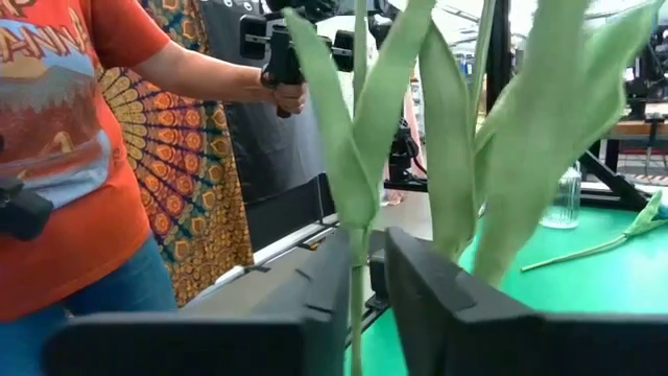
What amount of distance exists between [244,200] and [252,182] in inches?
5.47

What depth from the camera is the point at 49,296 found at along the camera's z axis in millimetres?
501

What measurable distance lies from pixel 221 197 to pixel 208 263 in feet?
1.377

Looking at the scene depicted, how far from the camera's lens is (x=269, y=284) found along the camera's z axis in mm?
2077

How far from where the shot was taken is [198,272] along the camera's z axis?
207.9cm

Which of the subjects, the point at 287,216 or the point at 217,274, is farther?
the point at 287,216

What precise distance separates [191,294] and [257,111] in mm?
1283

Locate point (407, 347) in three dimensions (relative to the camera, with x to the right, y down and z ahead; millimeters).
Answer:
(19, 42, 87)

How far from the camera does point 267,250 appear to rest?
257.0 centimetres

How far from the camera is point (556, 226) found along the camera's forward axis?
1.813 ft

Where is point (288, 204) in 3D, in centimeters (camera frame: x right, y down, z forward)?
(-35.9, 16.9, 277.2)

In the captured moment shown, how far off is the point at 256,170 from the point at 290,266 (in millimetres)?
729

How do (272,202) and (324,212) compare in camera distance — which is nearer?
(272,202)

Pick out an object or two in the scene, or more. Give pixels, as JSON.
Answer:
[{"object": "stem", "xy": [357, 313]}]

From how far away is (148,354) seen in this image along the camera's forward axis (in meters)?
0.035

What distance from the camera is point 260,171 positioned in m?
2.500

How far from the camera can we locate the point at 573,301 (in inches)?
14.51

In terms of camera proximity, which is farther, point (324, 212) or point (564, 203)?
point (324, 212)
